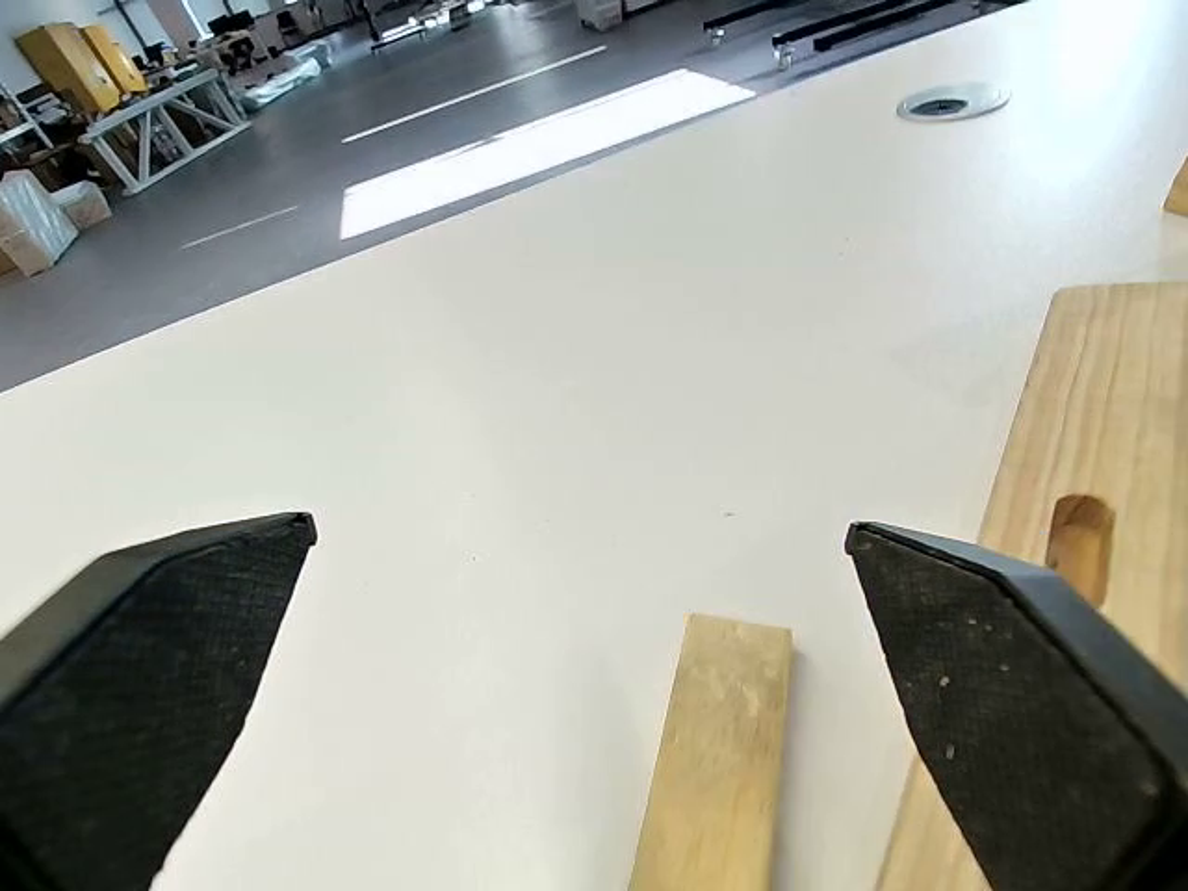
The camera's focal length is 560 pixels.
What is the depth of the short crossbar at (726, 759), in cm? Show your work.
Physical size ~ 2.6 cm
Endpoints: (658, 751), (781, 766)
Size in pixels = sqrt((781 - 658)**2 + (766 - 751)**2) = 124 px
Distance = focal length * physical size / size in pixels = 560 * 2.6 / 124 = 11.7 cm
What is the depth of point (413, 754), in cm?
15.1
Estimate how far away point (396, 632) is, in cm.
17.9
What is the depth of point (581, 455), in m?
0.209
